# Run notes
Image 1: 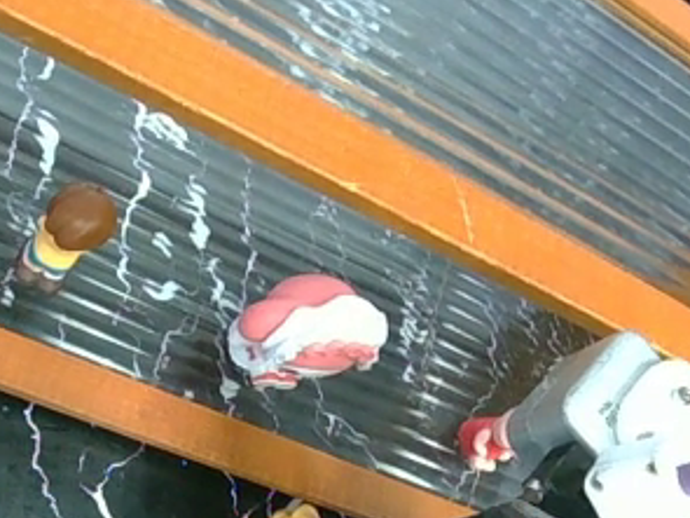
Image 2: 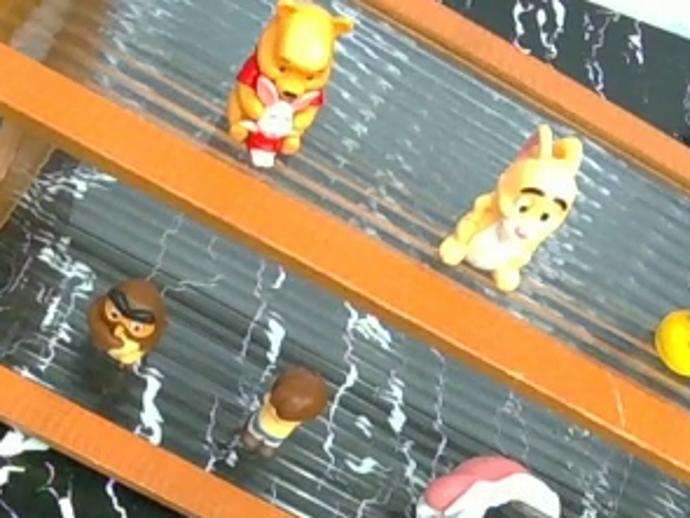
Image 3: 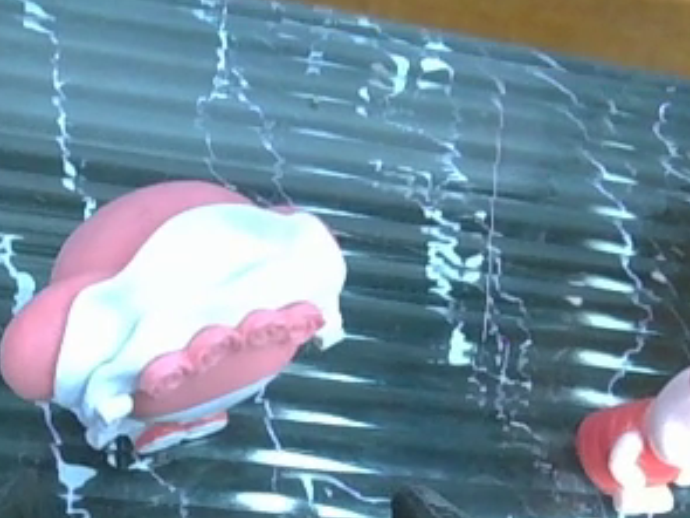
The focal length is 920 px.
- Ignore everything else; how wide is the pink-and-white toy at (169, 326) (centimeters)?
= 5
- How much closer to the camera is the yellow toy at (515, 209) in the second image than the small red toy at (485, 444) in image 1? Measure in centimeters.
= 12
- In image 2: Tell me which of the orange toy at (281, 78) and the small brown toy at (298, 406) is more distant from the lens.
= small brown toy
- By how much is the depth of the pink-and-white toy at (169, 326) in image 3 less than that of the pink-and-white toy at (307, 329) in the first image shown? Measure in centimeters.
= 19
